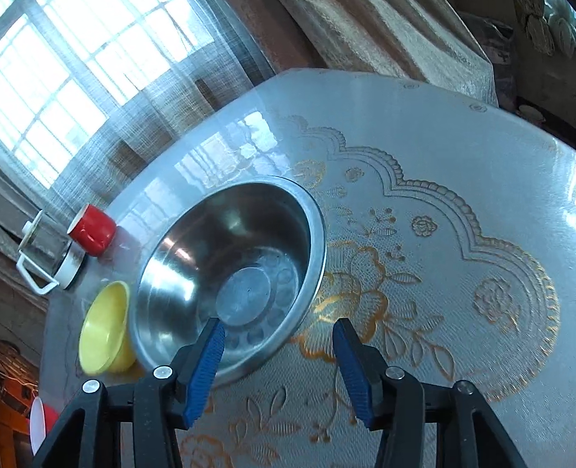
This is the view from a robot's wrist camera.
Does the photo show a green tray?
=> no
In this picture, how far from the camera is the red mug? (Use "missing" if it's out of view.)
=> 37.6 cm
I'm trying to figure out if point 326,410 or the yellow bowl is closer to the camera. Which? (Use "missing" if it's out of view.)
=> point 326,410
